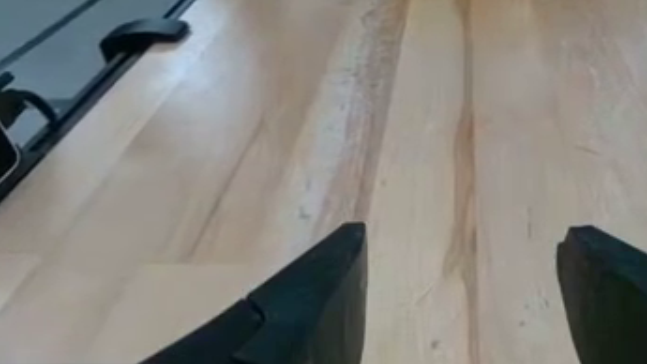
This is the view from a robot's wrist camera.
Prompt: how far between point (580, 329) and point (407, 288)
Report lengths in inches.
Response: Somewhere around 6in.

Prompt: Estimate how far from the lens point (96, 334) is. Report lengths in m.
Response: Looks like 0.24m.

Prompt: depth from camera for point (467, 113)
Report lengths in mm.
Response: The depth is 332mm.

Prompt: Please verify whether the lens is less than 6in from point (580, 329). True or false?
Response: True

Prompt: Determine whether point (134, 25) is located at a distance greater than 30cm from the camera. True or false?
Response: True

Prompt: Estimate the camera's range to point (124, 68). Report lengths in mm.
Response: It's about 433mm away.

